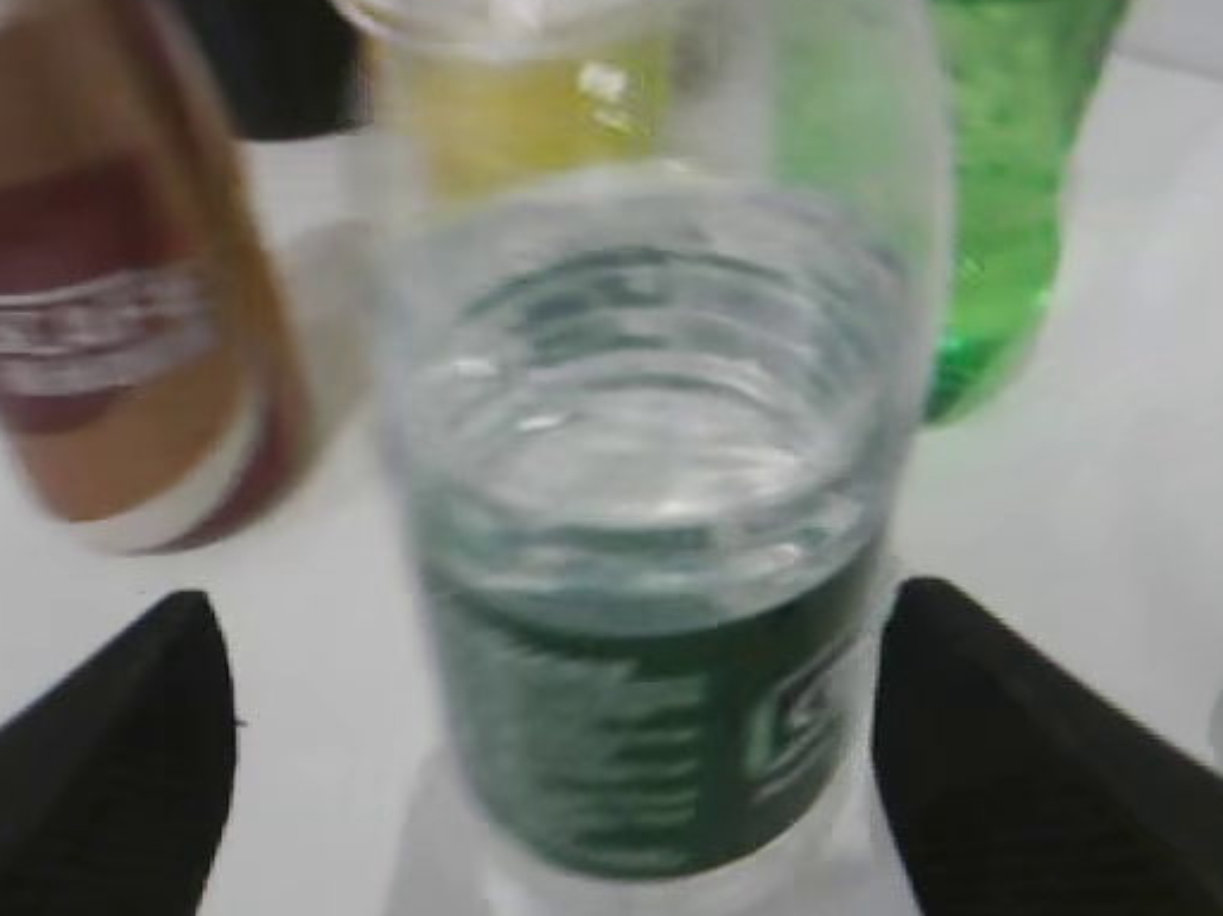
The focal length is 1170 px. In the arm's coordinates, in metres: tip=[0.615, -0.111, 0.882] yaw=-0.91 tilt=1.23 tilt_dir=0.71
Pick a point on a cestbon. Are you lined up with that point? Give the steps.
Cestbon: pixel (642, 552)
Where the gripper would land if lowered vertically: (559, 681)
Error right in the picture ≈ 0.010 m
Error up in the picture ≈ -0.002 m
Picture right, in the arm's axes = (cos(yaw), sin(yaw)) = (cos(-0.91), sin(-0.91)) = (0.614, -0.790)
Picture up, in the arm's axes = (-sin(yaw), cos(yaw)) = (0.790, 0.614)
Move = error right × picture right + error up × picture up = 0.010 × (0.614, -0.790) + (-0.002) × (0.790, 0.614) = (0.005, -0.009) m
New position = tip + move = (0.615, -0.111) + (0.005, -0.009) = (0.620, -0.120) m
Length of the move = √(0.005² + (-0.009)²) = 0.010 m
Lined up (within 0.02 m)? 0.010 < 0.02, so yes
